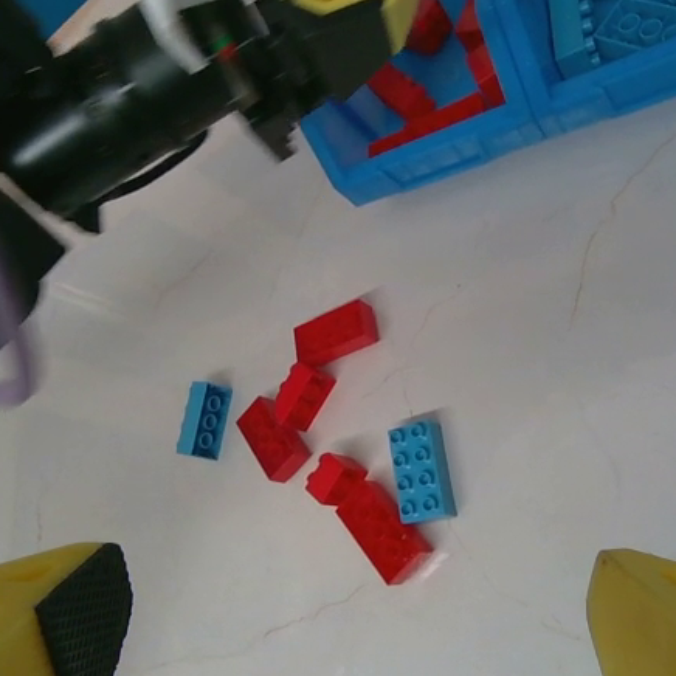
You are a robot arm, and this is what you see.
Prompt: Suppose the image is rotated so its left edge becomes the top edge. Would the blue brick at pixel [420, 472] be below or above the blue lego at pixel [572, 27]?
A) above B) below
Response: A

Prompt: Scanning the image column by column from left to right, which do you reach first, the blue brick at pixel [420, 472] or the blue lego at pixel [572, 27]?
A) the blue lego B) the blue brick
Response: B

